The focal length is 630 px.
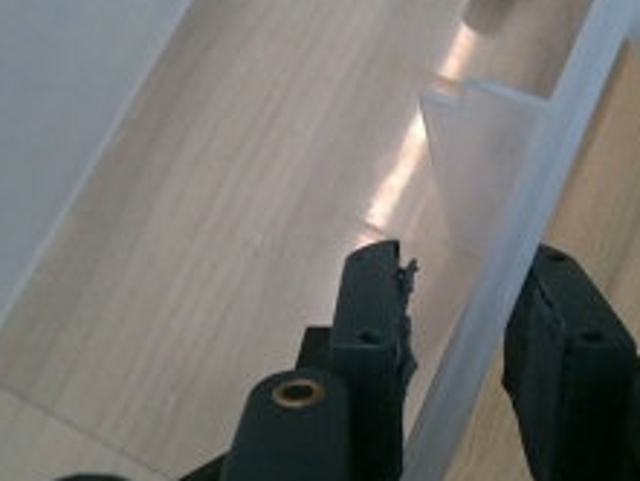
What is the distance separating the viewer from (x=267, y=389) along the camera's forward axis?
0.241ft

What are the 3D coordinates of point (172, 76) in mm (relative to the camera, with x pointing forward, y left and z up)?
(210, 47, 53)

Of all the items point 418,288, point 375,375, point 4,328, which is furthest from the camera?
point 4,328

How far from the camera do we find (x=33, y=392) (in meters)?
0.195

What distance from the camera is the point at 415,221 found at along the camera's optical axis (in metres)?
0.179

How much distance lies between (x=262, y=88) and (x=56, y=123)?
0.229ft

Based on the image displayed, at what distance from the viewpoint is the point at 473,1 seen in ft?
0.628

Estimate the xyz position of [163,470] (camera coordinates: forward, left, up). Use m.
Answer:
(0.181, 0.043, -0.065)

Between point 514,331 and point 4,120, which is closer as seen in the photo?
point 514,331

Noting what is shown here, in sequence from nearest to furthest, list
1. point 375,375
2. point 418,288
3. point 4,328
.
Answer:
point 375,375
point 418,288
point 4,328

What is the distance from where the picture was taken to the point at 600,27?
8.2cm

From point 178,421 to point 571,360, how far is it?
0.137 metres

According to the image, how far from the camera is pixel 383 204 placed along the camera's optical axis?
0.183m

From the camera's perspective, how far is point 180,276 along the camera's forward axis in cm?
19.3

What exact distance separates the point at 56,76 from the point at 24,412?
0.356 feet

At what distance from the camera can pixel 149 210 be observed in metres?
0.201

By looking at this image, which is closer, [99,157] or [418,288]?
[418,288]

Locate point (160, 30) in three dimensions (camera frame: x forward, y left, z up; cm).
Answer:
(21.6, 5.2, 6.9)

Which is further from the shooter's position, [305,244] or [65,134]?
[65,134]

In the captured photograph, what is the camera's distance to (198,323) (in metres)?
0.188

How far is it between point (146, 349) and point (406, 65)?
11.5cm

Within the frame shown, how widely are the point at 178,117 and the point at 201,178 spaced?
0.023 metres
